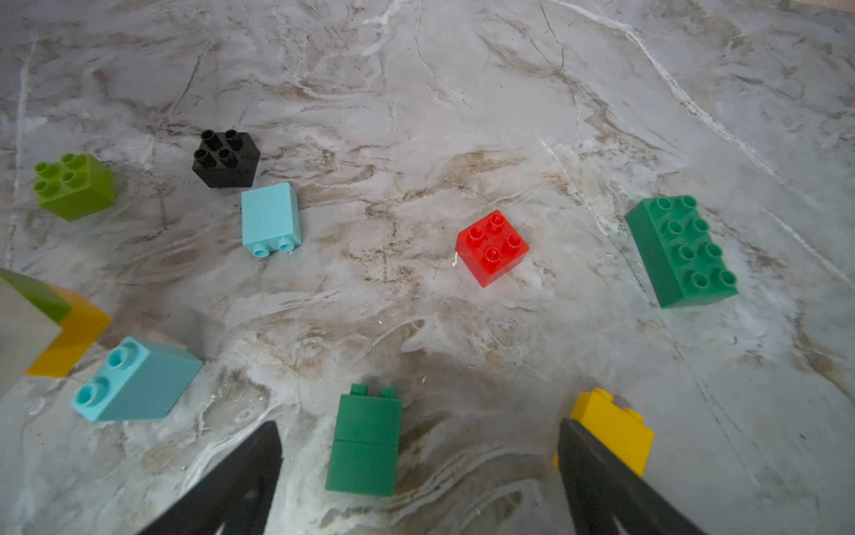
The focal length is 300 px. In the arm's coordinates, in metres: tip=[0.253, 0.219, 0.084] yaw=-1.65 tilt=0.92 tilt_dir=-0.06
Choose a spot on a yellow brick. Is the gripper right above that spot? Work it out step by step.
Yellow brick: at (615, 430)
Spot straight below the gripper: (425, 432)
Gap right in the image ~ 0.092 m
Gap up in the image ~ 0.001 m
Image right, in the arm's axes = (cos(yaw), sin(yaw)) = (cos(-1.65), sin(-1.65)) = (-0.079, -0.997)
Image up, in the arm's axes = (-sin(yaw), cos(yaw)) = (0.997, -0.079)
Move = gap right * image right + gap up * image up = 0.092 * (-0.079, -0.997) + 0.001 * (0.997, -0.079) = (-0.006, -0.092) m
New position = tip + move = (0.253, 0.219) + (-0.006, -0.092) = (0.247, 0.127) m
Distance to move = sqrt((-0.006)**2 + (-0.092)**2) = 0.092 m
Lined up (within 0.02 m)? 0.092 >= 0.02, so no
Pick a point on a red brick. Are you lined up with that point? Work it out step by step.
Red brick: at (492, 248)
Spot straight below the gripper: (425, 432)
Gap right in the image ~ 0.039 m
Gap up in the image ~ 0.089 m
Image right, in the arm's axes = (cos(yaw), sin(yaw)) = (cos(-1.65), sin(-1.65)) = (-0.079, -0.997)
Image up, in the arm's axes = (-sin(yaw), cos(yaw)) = (0.997, -0.079)
Move = gap right * image right + gap up * image up = 0.039 * (-0.079, -0.997) + 0.089 * (0.997, -0.079) = (0.086, -0.046) m
New position = tip + move = (0.253, 0.219) + (0.086, -0.046) = (0.339, 0.173) m
Distance to move = sqrt(0.086**2 + (-0.046)**2) = 0.098 m
Lined up (within 0.02 m)? 0.098 >= 0.02, so no
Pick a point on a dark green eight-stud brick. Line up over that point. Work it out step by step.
Dark green eight-stud brick: at (682, 252)
Spot straight below the gripper: (425, 432)
Gap right in the image ~ 0.153 m
Gap up in the image ~ 0.090 m
Image right, in the arm's axes = (cos(yaw), sin(yaw)) = (cos(-1.65), sin(-1.65)) = (-0.079, -0.997)
Image up, in the arm's axes = (-sin(yaw), cos(yaw)) = (0.997, -0.079)
Move = gap right * image right + gap up * image up = 0.153 * (-0.079, -0.997) + 0.090 * (0.997, -0.079) = (0.078, -0.160) m
New position = tip + move = (0.253, 0.219) + (0.078, -0.160) = (0.331, 0.059) m
Distance to move = sqrt(0.078**2 + (-0.160)**2) = 0.178 m
Already lined up (within 0.02 m)? 0.178 >= 0.02, so no
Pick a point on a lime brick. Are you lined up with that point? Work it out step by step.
Lime brick: at (74, 185)
Spot straight below the gripper: (425, 432)
Gap right in the image ~ -0.231 m
Gap up in the image ~ 0.131 m
Image right, in the arm's axes = (cos(yaw), sin(yaw)) = (cos(-1.65), sin(-1.65)) = (-0.079, -0.997)
Image up, in the arm's axes = (-sin(yaw), cos(yaw)) = (0.997, -0.079)
Move = gap right * image right + gap up * image up = -0.231 * (-0.079, -0.997) + 0.131 * (0.997, -0.079) = (0.149, 0.220) m
New position = tip + move = (0.253, 0.219) + (0.149, 0.220) = (0.402, 0.439) m
Distance to move = sqrt(0.149**2 + 0.220**2) = 0.266 m
Lined up (within 0.02 m)? 0.266 >= 0.02, so no
